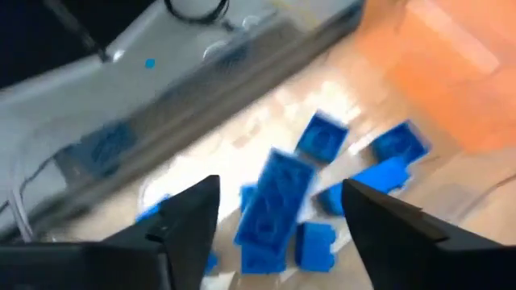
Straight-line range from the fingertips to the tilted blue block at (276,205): 81 mm.
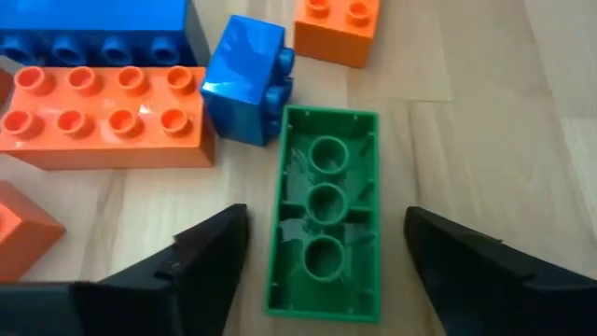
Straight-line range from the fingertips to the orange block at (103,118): 82 mm.
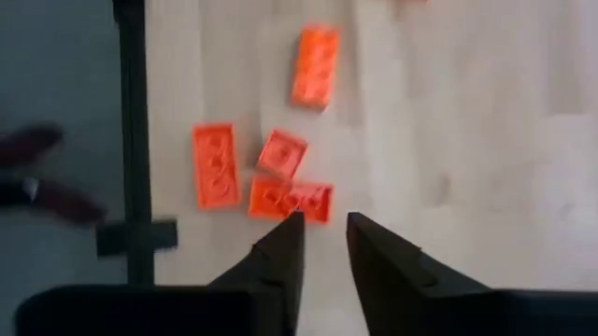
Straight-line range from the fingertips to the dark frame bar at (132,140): 205 mm.
